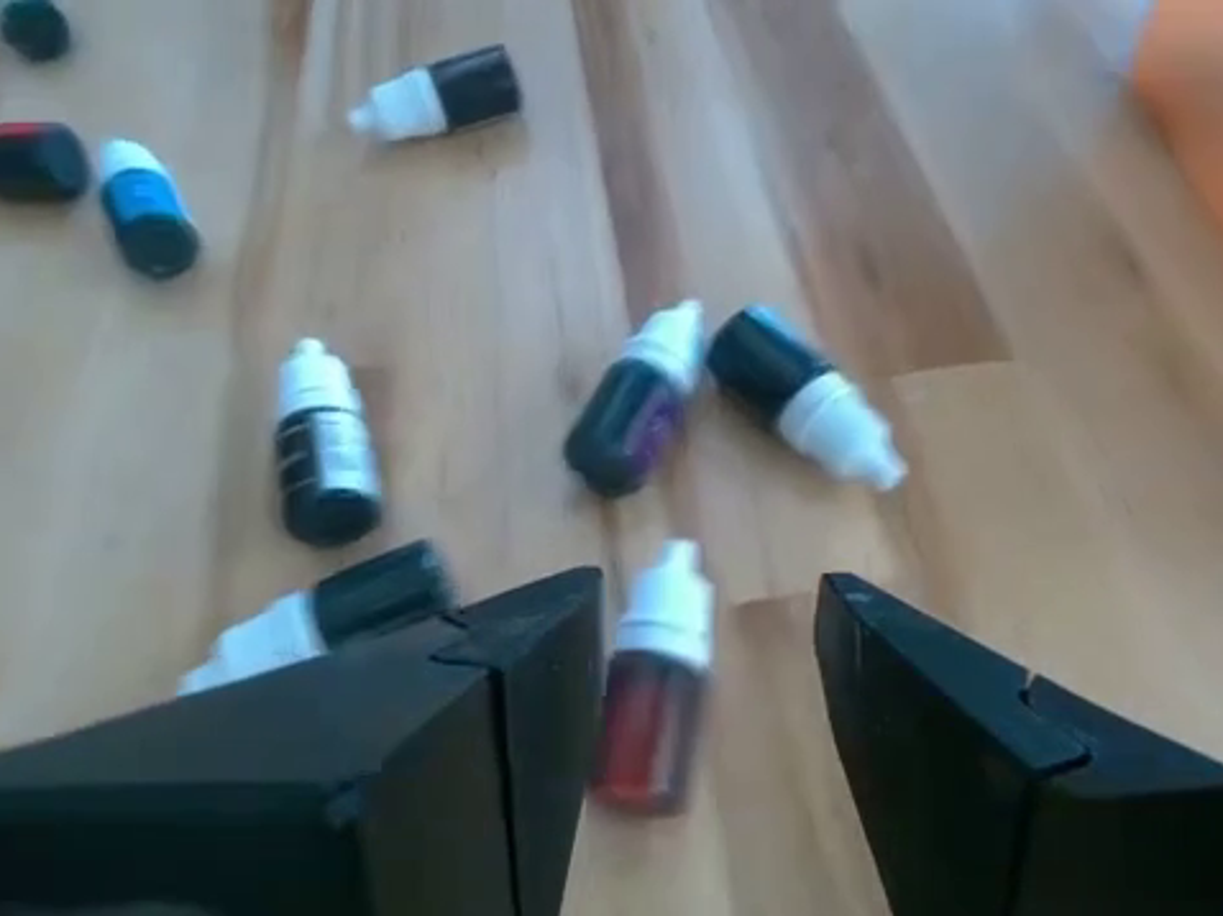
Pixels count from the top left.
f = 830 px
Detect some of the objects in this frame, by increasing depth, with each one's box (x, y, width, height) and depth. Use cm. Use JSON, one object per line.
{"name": "small dropper bottle", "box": [591, 540, 123, 274], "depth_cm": 13.9}
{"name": "small dropper bottle", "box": [179, 540, 276, 156], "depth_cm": 15.1}
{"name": "small dropper bottle", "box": [274, 338, 107, 210], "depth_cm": 16.1}
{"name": "small dropper bottle", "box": [563, 299, 141, 197], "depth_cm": 16.8}
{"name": "small dropper bottle", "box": [706, 304, 202, 187], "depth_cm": 17.7}
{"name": "small dropper bottle", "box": [100, 138, 100, 141], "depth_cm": 20.3}
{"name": "small dropper bottle", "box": [348, 43, 174, 98], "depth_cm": 23.5}

